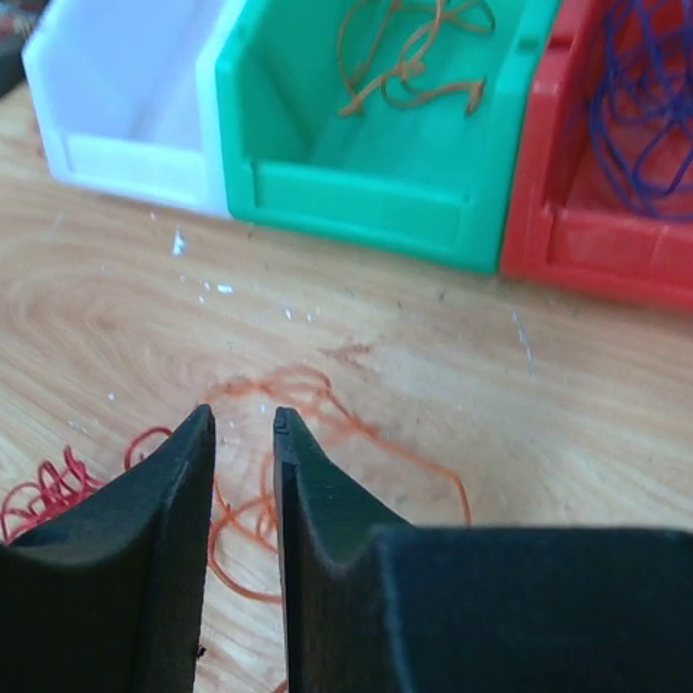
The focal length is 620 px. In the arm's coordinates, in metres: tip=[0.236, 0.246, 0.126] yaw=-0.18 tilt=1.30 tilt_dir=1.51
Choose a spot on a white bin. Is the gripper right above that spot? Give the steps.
White bin: at (117, 57)
Spot straight below the gripper: (366, 498)
Error right in the image ≈ -0.116 m
Error up in the image ≈ 0.240 m
Image right, in the arm's axes = (cos(yaw), sin(yaw)) = (cos(-0.18), sin(-0.18)) = (0.984, -0.179)
Image up, in the arm's axes = (-sin(yaw), cos(yaw)) = (0.179, 0.984)
Move = error right × image right + error up × image up = -0.116 × (0.984, -0.179) + 0.240 × (0.179, 0.984) = (-0.071, 0.257) m
New position = tip + move = (0.236, 0.246) + (-0.071, 0.257) = (0.165, 0.503) m
Length of the move = √((-0.071)² + 0.257²) = 0.267 m
Lined up (within 0.02 m)? 0.267 ≥ 0.02, so no
